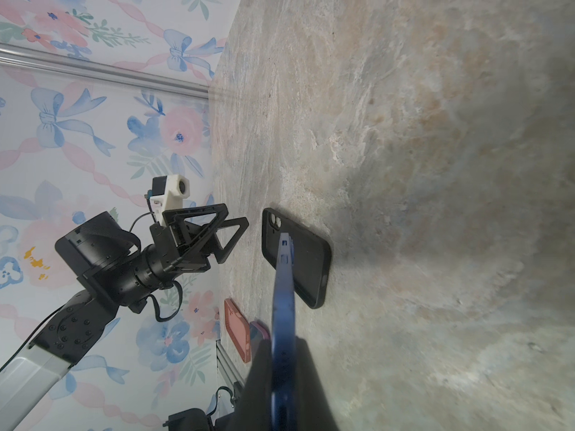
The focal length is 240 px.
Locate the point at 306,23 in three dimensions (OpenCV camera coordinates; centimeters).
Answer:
(2.1, -20.3, 27.4)

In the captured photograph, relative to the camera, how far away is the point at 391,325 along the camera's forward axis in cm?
18.6

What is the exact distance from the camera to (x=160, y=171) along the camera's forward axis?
2.305 feet

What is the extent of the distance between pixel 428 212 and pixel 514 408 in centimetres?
10.2

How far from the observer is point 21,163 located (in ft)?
1.819

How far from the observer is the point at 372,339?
20.3 centimetres

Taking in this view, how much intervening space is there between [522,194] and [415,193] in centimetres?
5.5

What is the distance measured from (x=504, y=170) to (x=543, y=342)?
7.7 centimetres

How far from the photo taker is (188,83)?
0.731 m

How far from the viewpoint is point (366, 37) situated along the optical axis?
20.0cm

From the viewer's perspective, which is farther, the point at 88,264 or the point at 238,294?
the point at 238,294

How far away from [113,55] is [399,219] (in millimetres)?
779

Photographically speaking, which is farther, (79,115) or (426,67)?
(79,115)

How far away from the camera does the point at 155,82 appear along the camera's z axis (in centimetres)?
69.1

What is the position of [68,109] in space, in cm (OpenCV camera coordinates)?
(-56.4, -25.6, 61.2)

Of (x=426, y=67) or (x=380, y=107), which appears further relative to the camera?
(x=380, y=107)

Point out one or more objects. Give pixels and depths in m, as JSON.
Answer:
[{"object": "dark blue-edged phone", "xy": [283, 291], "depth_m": 0.093}]

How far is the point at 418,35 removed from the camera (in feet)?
0.529
